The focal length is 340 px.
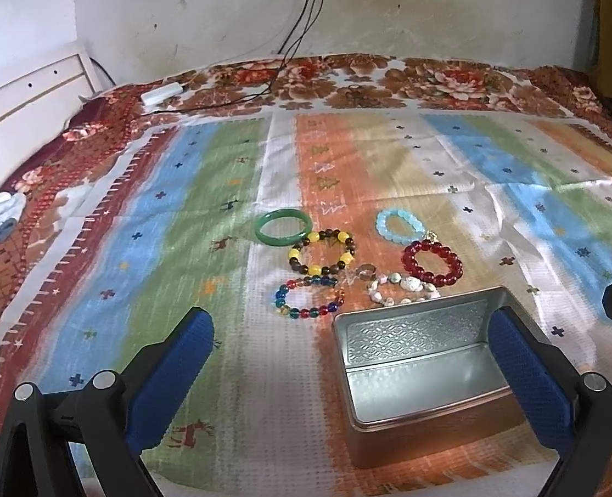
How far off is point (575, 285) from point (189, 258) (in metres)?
0.460

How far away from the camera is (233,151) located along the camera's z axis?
2.080ft

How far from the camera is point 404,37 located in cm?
98.1

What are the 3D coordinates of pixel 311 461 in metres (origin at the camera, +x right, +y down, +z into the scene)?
(-0.001, 0.150, 0.204)

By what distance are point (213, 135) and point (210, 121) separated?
11.1 centimetres

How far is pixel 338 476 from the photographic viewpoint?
0.192 metres

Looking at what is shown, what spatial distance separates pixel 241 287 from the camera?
34.7 cm

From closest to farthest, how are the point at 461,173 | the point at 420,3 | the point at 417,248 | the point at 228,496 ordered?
the point at 228,496 → the point at 417,248 → the point at 461,173 → the point at 420,3

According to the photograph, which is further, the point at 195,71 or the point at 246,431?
the point at 195,71

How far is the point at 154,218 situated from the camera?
1.532ft

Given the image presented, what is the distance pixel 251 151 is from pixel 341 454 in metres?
0.549

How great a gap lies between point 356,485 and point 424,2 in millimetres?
1289

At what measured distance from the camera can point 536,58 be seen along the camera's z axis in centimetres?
97.1

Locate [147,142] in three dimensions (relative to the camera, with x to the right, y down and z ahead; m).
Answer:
(-0.387, -0.240, 0.717)

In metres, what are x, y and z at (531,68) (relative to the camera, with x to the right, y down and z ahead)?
(0.903, -0.725, 1.001)

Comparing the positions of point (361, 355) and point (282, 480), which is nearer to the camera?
point (282, 480)

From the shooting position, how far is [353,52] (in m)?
1.028

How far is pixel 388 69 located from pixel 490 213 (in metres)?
0.770

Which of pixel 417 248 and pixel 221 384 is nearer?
pixel 221 384

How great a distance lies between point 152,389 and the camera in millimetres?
76

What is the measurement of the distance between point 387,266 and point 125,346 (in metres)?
0.290

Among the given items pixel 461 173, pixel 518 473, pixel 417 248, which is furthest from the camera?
pixel 461 173

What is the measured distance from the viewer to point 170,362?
0.286 feet
